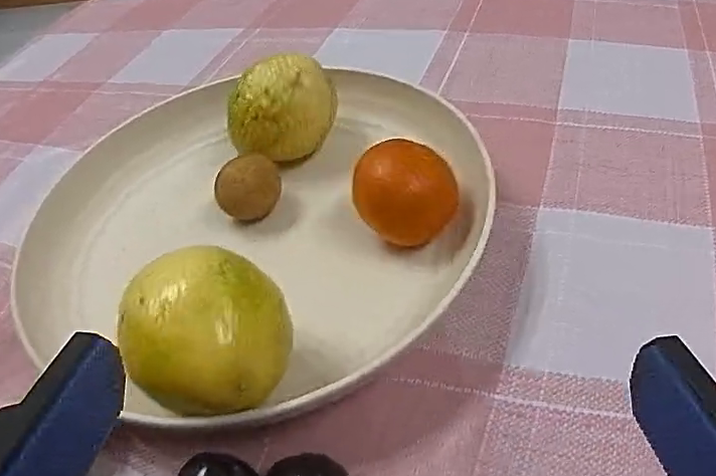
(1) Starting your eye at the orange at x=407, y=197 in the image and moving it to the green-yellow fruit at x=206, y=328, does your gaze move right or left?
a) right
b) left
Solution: b
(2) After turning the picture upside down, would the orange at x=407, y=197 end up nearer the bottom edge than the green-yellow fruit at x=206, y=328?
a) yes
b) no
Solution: a
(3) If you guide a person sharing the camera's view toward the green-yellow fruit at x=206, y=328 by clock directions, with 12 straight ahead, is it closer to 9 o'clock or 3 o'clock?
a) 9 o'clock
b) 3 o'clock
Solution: a
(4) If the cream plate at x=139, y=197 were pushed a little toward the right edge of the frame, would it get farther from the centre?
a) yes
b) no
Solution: b
